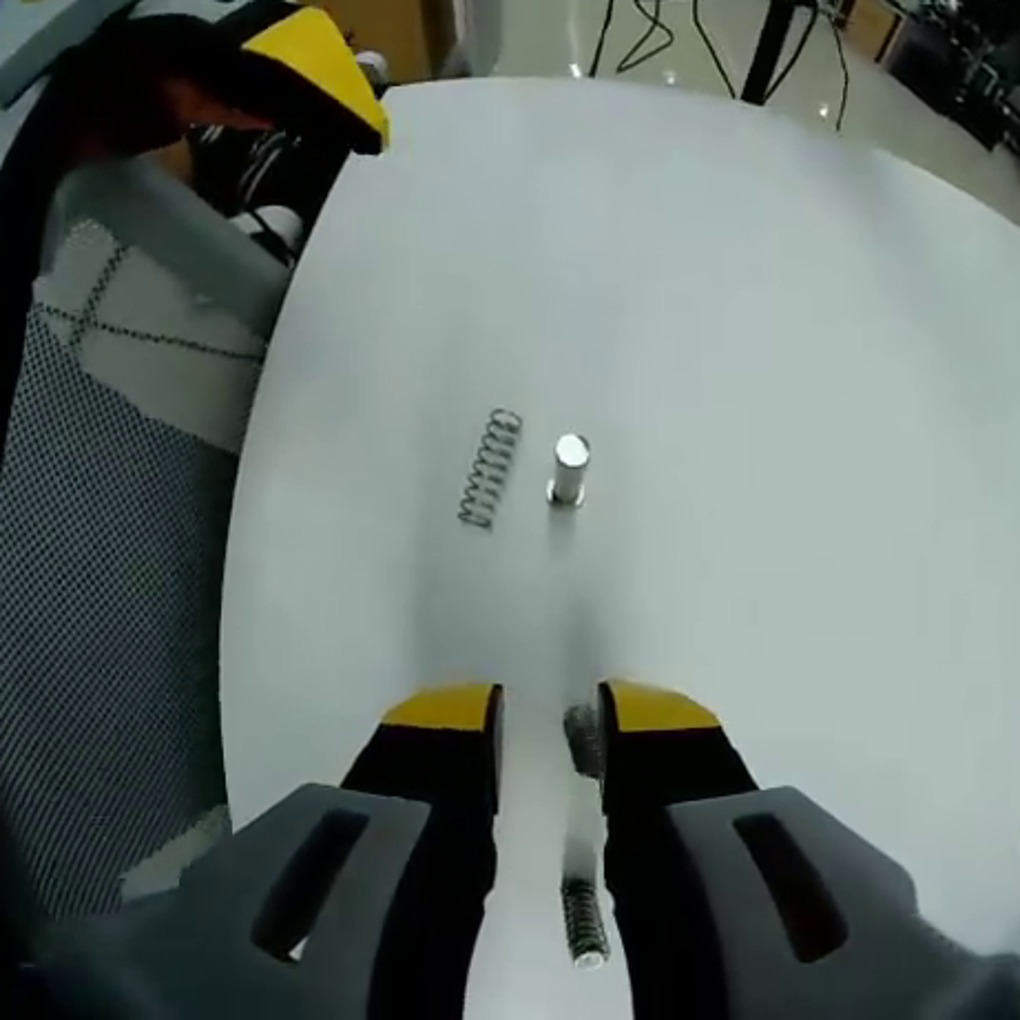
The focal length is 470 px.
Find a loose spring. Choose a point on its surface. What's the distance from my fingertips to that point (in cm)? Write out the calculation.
Where the fingertips would meet: pixel (546, 697), depth ≈ 12.5 cm
Loose spring: pixel (494, 463), depth ≈ 21.5 cm
Forward = object depth - fingertip depth = 21.5 - 12.5 = 9.0 cm
Right of the fingertips ≈ -2.2 cm
Down from the fingertips ≈ -7.1 cm
Total distance = √(forward² + right² + down²) = √(9.0² + (-2.2)² + (-7.1)²) = 11.7 cm
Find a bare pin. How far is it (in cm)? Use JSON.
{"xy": [569, 467], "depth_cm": 15.4}
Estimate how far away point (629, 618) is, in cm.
19.5
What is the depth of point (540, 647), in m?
0.192
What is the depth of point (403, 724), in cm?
8.3
